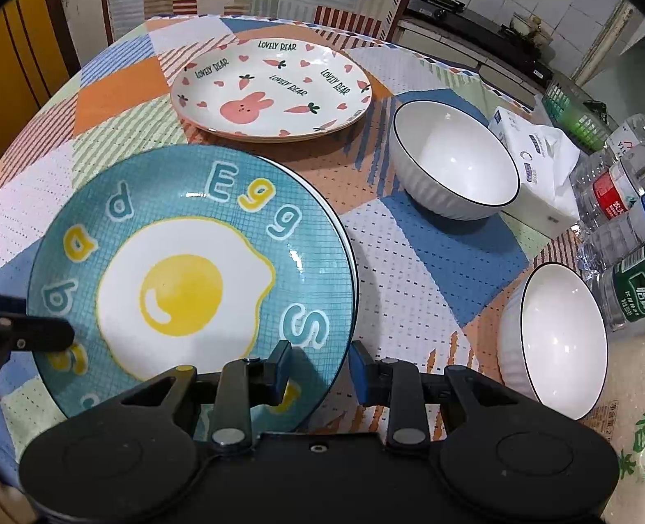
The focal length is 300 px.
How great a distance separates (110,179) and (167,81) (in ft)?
0.713

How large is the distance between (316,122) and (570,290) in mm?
271

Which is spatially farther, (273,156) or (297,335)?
(273,156)

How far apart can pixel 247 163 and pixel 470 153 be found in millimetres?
200

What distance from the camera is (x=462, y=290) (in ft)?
0.745

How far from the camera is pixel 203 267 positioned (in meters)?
0.177

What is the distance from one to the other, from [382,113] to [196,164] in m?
0.216

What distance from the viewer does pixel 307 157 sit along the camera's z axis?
0.849 ft

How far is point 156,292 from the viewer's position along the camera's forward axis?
16.3cm

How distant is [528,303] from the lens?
200mm

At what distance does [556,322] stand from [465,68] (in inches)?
17.38

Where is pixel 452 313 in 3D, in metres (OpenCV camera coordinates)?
(0.100, 0.038, 0.218)

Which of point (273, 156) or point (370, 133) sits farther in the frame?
point (370, 133)

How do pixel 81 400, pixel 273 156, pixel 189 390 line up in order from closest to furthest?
1. pixel 189 390
2. pixel 81 400
3. pixel 273 156

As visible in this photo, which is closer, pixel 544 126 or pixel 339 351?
pixel 339 351

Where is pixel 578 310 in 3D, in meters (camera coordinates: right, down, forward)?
(0.213, 0.036, 0.187)

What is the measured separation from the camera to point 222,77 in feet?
0.935

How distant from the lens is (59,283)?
140 millimetres

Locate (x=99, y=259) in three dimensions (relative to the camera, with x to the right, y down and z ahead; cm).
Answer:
(-14.6, -0.4, 16.3)

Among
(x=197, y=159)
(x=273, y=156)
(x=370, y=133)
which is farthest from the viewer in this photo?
(x=370, y=133)

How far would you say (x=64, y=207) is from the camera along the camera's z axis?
13.8 centimetres

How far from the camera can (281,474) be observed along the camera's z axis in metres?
0.045

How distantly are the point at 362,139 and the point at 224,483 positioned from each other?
11.51 inches
